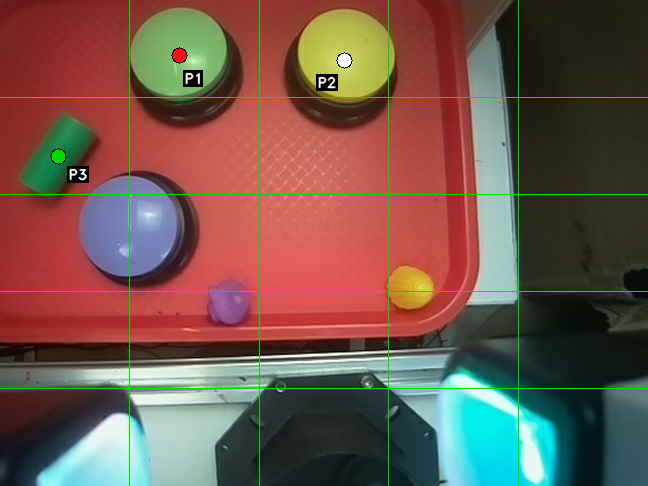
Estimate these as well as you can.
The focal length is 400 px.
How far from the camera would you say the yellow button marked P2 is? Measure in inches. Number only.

11.0

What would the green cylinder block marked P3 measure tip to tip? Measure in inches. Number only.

2.4

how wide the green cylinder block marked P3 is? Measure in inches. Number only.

1.2

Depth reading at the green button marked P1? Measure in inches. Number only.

10.9

